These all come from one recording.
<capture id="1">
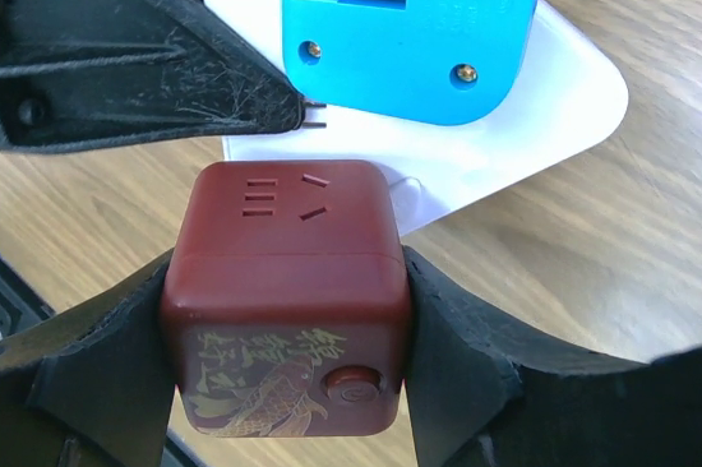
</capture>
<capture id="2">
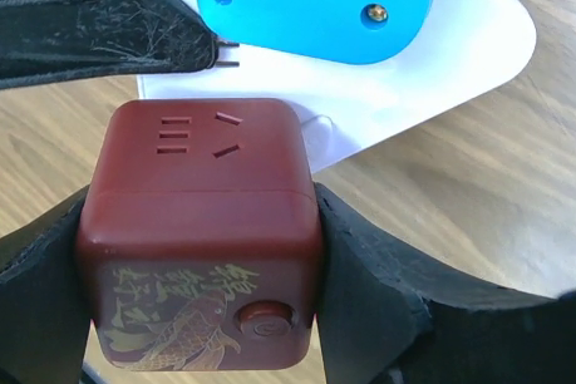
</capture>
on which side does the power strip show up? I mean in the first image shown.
right
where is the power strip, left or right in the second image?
right
